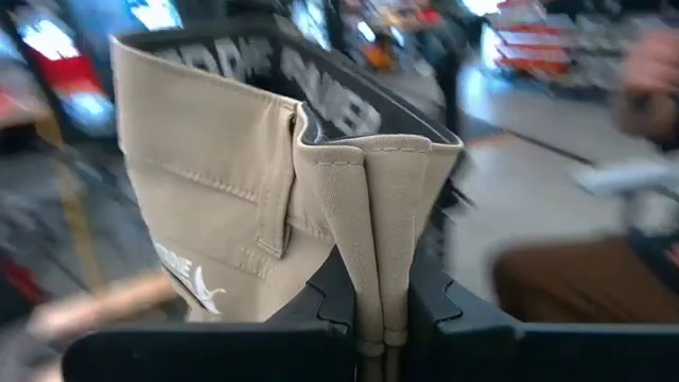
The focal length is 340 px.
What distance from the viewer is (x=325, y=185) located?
0.263 feet

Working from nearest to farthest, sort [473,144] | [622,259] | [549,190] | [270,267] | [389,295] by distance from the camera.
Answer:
[389,295] → [270,267] → [622,259] → [549,190] → [473,144]

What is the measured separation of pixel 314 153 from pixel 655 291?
3.059 ft

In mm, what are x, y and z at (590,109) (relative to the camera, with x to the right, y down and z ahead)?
(2067, -707, 2834)

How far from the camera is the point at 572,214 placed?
1833mm

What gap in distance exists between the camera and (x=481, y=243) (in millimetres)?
1774

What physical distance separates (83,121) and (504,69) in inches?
147.75

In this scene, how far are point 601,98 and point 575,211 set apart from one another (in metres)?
1.684

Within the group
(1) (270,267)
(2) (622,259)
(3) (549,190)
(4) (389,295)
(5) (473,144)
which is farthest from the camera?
(5) (473,144)

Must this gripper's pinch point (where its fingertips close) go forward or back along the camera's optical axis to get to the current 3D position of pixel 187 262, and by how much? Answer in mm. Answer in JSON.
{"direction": "forward", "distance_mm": 60}

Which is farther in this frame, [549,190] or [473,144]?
[473,144]

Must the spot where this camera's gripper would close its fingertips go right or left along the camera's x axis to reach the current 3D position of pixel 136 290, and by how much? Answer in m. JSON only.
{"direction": "left", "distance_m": 0.502}

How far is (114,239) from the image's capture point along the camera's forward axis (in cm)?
238.7

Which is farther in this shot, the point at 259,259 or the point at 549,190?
the point at 549,190

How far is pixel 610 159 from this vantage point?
84.91 inches

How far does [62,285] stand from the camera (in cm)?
203.6

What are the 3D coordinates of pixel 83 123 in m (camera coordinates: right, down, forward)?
(-0.726, -0.199, 0.953)

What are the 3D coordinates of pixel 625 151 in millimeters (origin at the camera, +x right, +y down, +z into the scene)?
(1837, -282, 2206)

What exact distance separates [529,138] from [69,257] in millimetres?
3396

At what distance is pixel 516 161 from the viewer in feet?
7.865

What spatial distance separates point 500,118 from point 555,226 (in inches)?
60.67

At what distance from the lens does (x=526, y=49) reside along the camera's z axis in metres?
3.347

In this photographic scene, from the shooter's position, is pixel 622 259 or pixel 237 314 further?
pixel 622 259

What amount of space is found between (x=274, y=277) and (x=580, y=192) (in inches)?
91.17

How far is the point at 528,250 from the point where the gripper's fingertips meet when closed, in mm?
887

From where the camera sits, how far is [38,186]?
2.182 meters

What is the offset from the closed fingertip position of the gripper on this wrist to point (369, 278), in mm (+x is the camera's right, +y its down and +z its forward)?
(-4, 0, -31)
